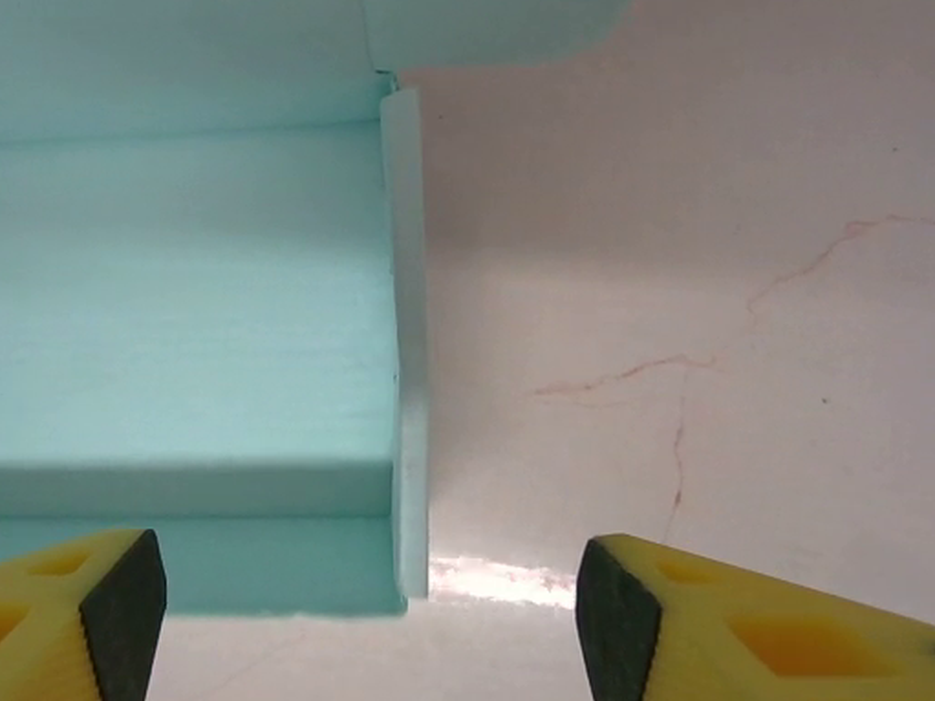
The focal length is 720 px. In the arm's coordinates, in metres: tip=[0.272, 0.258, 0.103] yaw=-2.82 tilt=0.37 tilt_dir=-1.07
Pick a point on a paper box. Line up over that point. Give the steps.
Paper box: at (110, 293)
Going straight down, the gripper lands at: (393, 408)
Error right in the image ≈ -0.072 m
Error up in the image ≈ 0.028 m
Image right, in the arm's axes = (cos(yaw), sin(yaw)) = (cos(-2.82), sin(-2.82)) = (-0.949, -0.316)
Image up, in the arm's axes = (-sin(yaw), cos(yaw)) = (0.316, -0.949)
Move = error right * image right + error up * image up = -0.072 * (-0.949, -0.316) + 0.028 * (0.316, -0.949) = (0.077, -0.004) m
Target = tip + move = (0.272, 0.258) + (0.077, -0.004) = (0.349, 0.254) m
Length of the move = sqrt(0.077^2 + (-0.004)^2) = 0.077 m
Lined up before moving (within 0.02 m)? 0.077 >= 0.02, so no
